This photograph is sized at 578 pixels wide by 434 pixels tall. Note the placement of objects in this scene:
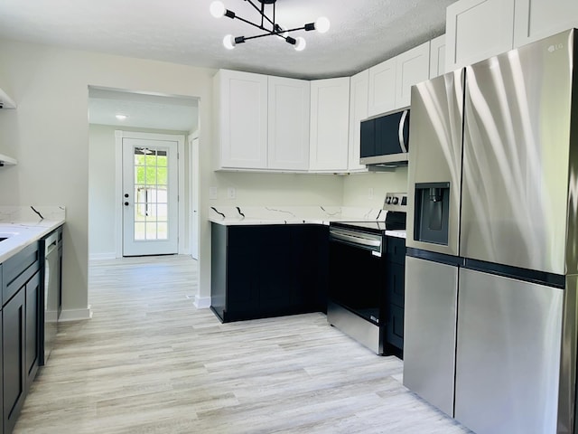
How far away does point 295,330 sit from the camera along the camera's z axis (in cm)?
339

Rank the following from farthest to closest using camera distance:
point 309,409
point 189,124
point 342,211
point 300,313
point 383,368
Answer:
1. point 189,124
2. point 342,211
3. point 300,313
4. point 383,368
5. point 309,409

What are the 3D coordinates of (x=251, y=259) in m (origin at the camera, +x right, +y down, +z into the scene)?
(-0.33, 0.37, 3.55)

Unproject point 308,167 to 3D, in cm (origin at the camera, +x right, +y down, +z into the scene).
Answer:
(19, -49, 404)

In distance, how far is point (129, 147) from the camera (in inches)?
269

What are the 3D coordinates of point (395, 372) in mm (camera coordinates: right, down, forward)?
(686, 1001, 2631)

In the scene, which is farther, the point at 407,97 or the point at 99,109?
the point at 99,109

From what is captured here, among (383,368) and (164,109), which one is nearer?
(383,368)

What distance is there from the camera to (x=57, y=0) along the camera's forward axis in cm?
256

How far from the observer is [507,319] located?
172cm

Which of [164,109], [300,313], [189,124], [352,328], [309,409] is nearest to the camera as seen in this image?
[309,409]

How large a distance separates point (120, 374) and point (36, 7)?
243 centimetres

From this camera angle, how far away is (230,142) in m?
3.74

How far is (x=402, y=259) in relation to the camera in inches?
107

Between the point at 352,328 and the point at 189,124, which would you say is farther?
the point at 189,124

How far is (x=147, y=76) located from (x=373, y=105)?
80.6 inches

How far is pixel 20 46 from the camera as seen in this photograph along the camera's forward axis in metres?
3.32

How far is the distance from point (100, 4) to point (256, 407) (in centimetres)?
262

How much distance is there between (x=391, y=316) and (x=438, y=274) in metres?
0.85

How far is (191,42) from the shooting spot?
128 inches

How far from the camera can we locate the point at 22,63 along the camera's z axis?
3.33m

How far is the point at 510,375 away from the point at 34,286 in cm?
237

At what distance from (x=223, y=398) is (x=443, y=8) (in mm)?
2715
